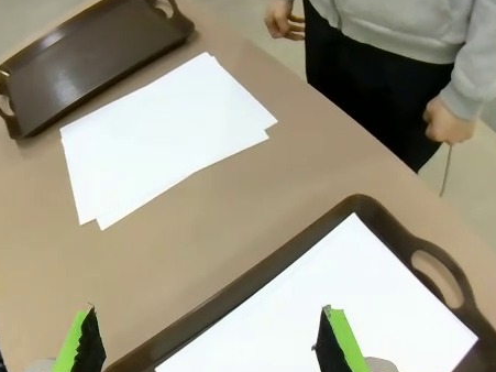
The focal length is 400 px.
nearer the camera? the tray @ (135,24) or the white paper sheet @ (129,151)
[A] the white paper sheet [B] the tray
A
Give me a length estimate for the white paper sheet @ (129,151).
[A] 16 centimetres [B] 22 centimetres [C] 31 centimetres
C
